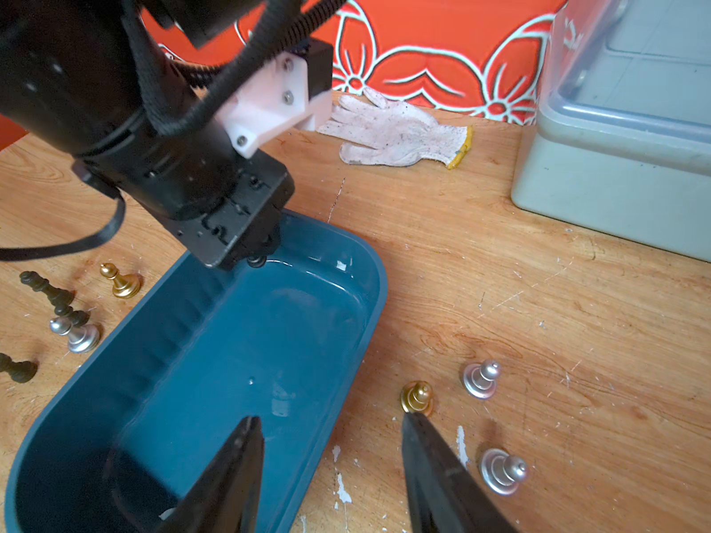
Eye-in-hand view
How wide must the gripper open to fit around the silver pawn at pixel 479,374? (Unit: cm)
2.6 cm
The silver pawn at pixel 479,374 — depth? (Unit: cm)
23.1 cm
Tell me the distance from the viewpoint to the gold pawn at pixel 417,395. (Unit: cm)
20.7 cm
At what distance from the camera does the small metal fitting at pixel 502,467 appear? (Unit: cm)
19.5 cm
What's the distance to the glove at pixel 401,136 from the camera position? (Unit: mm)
410 mm
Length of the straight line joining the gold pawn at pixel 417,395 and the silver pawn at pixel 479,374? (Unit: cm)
6.0 cm
